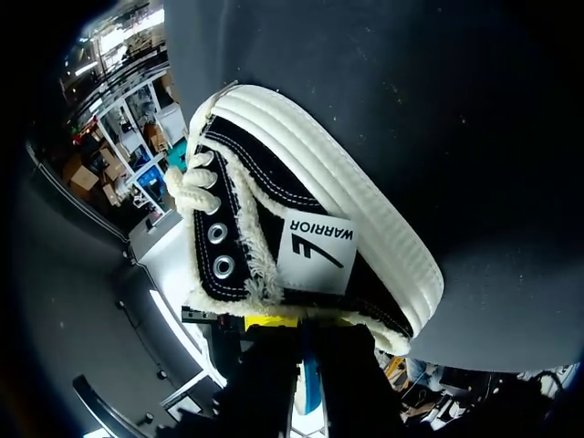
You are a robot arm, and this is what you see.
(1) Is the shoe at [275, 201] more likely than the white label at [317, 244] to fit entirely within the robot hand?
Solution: no
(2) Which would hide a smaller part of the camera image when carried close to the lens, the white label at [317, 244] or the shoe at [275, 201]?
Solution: the white label
